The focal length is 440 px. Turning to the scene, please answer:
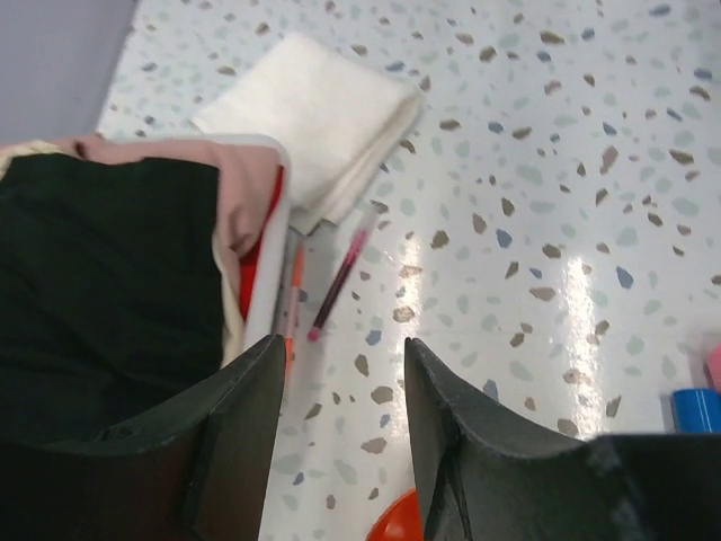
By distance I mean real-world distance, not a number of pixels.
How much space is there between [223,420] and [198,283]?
0.239 m

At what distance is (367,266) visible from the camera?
411 millimetres

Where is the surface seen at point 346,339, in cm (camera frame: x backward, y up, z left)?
(-39.1, -5.8, 1.9)

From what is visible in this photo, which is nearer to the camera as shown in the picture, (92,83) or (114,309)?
(114,309)

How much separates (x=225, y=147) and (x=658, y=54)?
0.425 meters

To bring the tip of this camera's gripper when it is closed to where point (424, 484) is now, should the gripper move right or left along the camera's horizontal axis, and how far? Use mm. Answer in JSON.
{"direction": "right", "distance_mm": 21}

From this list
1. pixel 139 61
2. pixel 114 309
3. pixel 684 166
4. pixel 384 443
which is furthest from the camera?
pixel 139 61

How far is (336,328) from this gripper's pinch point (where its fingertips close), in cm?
25.0

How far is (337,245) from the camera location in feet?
1.395

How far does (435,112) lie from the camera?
457 mm

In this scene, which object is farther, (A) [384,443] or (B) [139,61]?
(B) [139,61]

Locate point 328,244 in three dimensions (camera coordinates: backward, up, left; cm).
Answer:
(-42.8, 2.9, 3.8)

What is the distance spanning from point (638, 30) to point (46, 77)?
666 mm

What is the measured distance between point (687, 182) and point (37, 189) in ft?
1.755

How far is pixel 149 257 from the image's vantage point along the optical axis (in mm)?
301

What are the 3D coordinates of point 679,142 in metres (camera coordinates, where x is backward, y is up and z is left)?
(-0.394, 0.119, -0.283)

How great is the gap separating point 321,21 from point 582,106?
1.064 ft

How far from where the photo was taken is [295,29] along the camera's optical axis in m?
0.540

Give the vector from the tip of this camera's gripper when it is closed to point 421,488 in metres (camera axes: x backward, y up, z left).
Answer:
(0.045, -0.026, -0.021)

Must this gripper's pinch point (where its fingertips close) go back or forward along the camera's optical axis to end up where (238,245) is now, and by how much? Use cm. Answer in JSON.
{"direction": "forward", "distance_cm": 16.1}

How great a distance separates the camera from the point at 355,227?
0.429 metres

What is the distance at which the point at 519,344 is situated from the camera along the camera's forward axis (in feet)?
1.185

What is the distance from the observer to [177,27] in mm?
585

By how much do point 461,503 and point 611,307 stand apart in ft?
1.141

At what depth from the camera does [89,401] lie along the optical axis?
10.51 inches

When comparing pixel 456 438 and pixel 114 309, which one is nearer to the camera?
pixel 456 438

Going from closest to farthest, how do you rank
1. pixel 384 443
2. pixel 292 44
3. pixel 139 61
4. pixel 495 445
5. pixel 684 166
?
pixel 495 445
pixel 384 443
pixel 684 166
pixel 292 44
pixel 139 61
